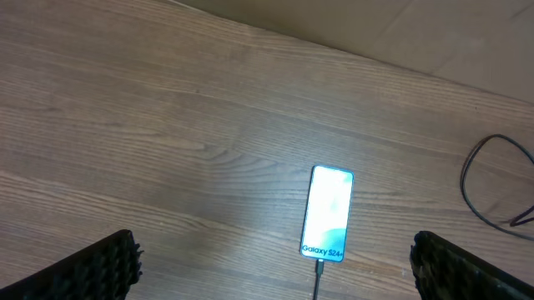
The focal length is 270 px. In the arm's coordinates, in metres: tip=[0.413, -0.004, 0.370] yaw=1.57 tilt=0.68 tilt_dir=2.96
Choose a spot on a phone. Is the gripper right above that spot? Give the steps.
Phone: pixel (332, 180)
Spot straight below the gripper: (234, 216)
Offset right in the picture ≈ 0.173 m
Offset up in the picture ≈ 0.063 m
Picture right, in the arm's axes = (cos(yaw), sin(yaw)) = (cos(1.57), sin(1.57)) = (0.001, 1.000)
Picture up, in the arm's axes = (-sin(yaw), cos(yaw)) = (-1.000, 0.001)
Move = offset right * picture right + offset up * picture up = 0.173 * (0.001, 1.000) + 0.063 * (-1.000, 0.001) = (-0.063, 0.173) m
New position = tip + move = (0.413, -0.004) + (-0.063, 0.173) = (0.350, 0.169) m
Distance to move = sqrt((-0.063)^2 + 0.173^2) = 0.184 m
Lined up (within 0.02 m)? 0.184 >= 0.02, so no
